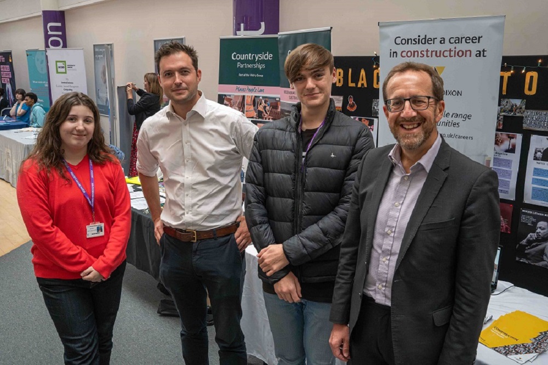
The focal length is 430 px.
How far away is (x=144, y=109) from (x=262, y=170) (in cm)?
392

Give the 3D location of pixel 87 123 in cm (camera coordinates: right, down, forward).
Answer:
(-79, -25, 183)

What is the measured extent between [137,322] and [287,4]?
317cm

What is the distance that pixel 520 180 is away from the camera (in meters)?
2.49

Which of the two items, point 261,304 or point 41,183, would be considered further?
point 261,304

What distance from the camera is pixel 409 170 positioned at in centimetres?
122

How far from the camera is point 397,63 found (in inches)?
95.6

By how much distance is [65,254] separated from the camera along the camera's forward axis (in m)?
1.73

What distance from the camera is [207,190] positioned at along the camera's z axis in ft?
6.16

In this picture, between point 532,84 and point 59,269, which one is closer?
point 59,269

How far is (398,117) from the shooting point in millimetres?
1178

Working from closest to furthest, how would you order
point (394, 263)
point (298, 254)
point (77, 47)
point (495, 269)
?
point (394, 263) → point (298, 254) → point (495, 269) → point (77, 47)

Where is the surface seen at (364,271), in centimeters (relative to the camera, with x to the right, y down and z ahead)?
(27, 26, 128)

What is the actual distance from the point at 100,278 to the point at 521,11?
2.78 metres

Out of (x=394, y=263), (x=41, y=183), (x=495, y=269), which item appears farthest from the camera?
(x=495, y=269)

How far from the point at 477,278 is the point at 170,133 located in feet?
4.48

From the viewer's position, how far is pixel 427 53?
2.29 m

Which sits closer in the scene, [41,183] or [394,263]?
[394,263]

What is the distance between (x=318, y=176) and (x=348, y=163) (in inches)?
4.4

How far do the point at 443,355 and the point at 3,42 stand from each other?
14.1 m

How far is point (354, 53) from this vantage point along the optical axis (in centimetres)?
368

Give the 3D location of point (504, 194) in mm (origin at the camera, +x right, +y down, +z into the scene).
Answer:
(1366, 70, 2561)

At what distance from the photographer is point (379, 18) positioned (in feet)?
11.4
